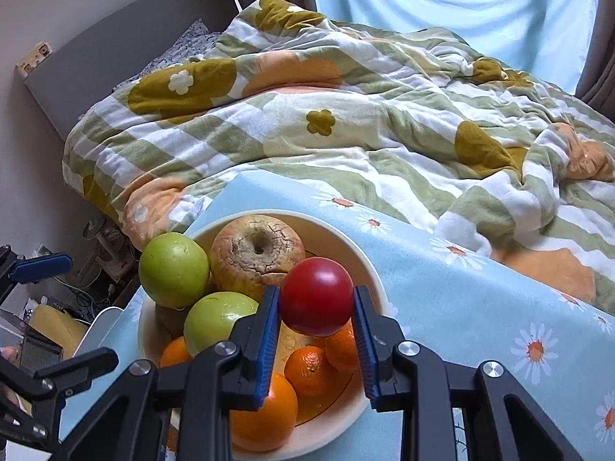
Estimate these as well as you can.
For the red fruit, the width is 1.2 inches.
